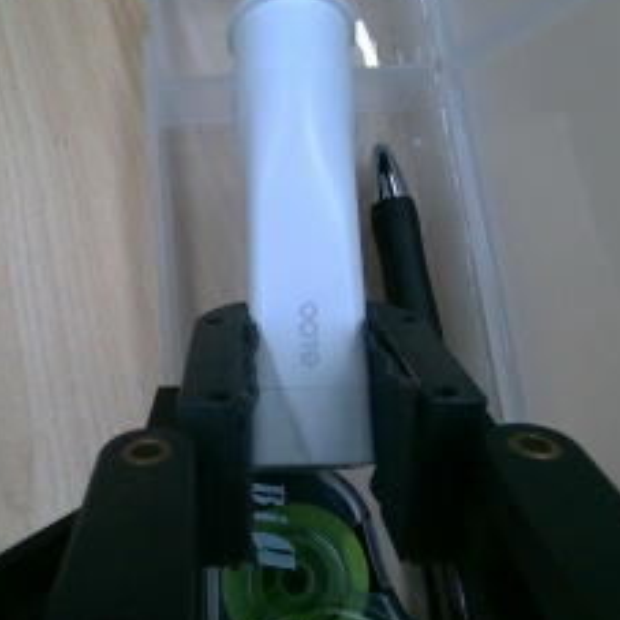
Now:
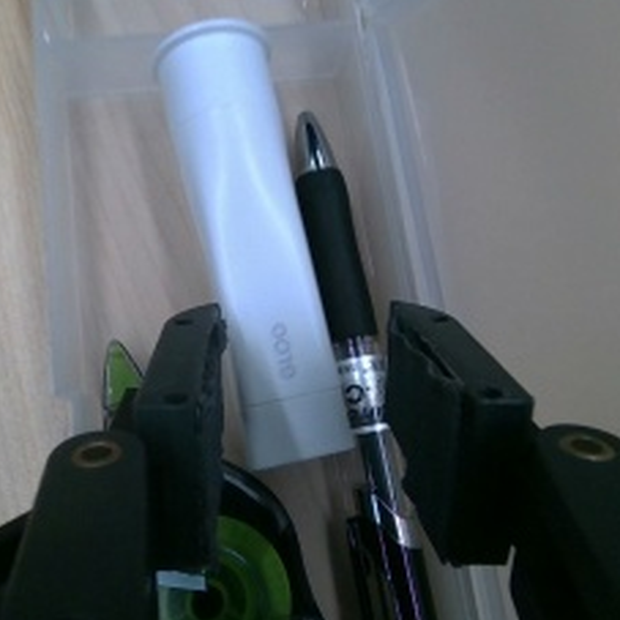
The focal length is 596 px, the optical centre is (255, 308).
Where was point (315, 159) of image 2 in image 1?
[388, 186]
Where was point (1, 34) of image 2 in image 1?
[104, 66]
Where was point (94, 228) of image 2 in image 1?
[188, 245]
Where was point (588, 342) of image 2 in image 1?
out of view
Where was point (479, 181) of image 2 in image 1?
[535, 209]
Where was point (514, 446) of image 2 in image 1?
on the gripper
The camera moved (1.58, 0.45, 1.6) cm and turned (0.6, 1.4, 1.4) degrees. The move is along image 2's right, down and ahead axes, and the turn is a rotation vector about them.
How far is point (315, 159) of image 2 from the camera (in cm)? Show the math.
In image 1: (388, 186)
Lens distortion: small
Corrected for the turn = (388, 186) rotated by (-0.6, -1.4, -1.4) degrees = (370, 190)
Disparity in x = 370 - 315 = 55 px
Pixels from centre = 370 - 255 = 115 px
Depth = (focal length × move right - pixels from centre × move ahead) / disparity = (596 × 1.58 - 115 × 1.6) / 55 = (941.68 - 184) / 55 = 757.68 / 55 = 13.8 cm
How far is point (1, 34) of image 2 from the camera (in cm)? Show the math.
In image 1: (104, 66)
Lens distortion: small
Corrected for the turn = (104, 66) rotated by (-0.6, -1.4, -1.4) degrees = (83, 76)
Disparity in x = 83 - 1 = 82 px
Pixels from centre = 83 - 255 = -172 px
Depth = (focal length × move right - pixels from centre × move ahead) / disparity = (596 × 1.58 - (-172) × 1.6) / 82 = (941.68 - (-275.2)) / 82 = 1216.88 / 82 = 14.8 cm
